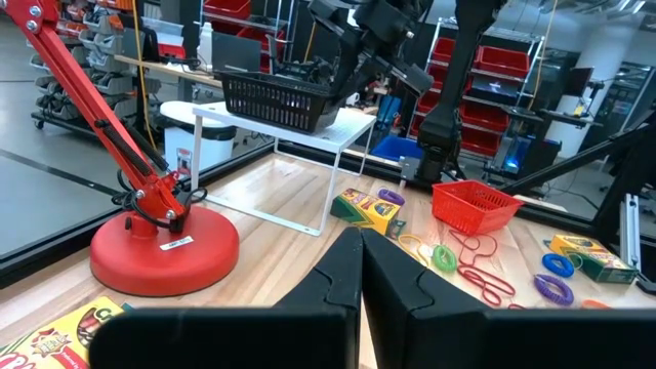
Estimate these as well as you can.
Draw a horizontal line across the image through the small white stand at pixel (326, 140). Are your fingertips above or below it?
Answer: The fingertips appear below the small white stand at pixel (326, 140) in the image.
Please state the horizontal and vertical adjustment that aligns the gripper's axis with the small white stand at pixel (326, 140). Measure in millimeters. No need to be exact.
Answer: The alignment correction needed for the small white stand at pixel (326, 140) in gripper coordinates is 17 mm to the left and 33 mm down.
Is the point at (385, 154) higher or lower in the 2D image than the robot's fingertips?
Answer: The point at (385, 154) is higher in the 2D image.
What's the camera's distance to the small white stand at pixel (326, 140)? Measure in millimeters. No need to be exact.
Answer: The small white stand at pixel (326, 140) sits 424 mm from the camera.
